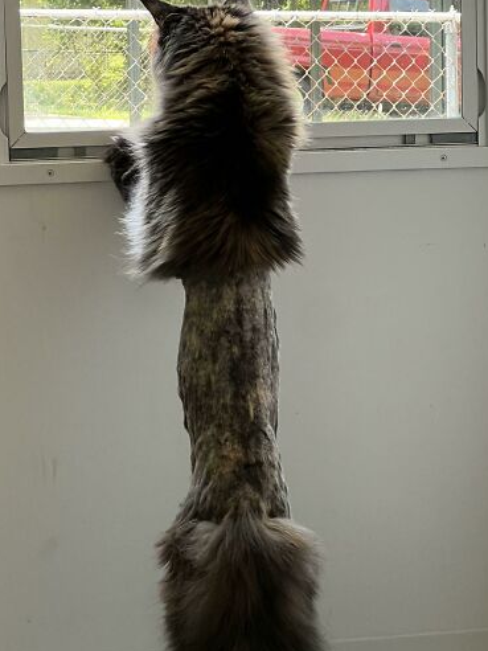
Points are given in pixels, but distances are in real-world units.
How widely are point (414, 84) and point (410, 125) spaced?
0.09 m

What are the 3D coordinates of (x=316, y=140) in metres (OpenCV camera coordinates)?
(0.14, -0.34, 2.66)

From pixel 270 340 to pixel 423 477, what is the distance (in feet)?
2.00

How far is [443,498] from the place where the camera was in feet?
8.91

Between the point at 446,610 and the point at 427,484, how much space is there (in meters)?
0.25

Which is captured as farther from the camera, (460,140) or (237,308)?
(460,140)

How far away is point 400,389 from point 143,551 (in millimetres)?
569

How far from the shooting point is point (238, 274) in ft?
7.17

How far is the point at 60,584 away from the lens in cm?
260

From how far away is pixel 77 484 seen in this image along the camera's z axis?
8.52ft

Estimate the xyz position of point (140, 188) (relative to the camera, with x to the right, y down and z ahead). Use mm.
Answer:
(-165, -219, 2287)

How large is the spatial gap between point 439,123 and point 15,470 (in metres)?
1.02

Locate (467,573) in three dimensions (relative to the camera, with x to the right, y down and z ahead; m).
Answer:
(0.43, 0.48, 2.73)

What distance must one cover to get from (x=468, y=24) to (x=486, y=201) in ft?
1.10

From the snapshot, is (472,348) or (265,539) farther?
(472,348)

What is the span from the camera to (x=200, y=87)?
87.1 inches

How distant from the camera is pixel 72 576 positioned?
2.60 m

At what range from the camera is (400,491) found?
2701 mm

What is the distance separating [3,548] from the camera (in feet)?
8.44

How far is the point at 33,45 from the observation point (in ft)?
8.36

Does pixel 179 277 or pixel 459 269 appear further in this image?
pixel 459 269
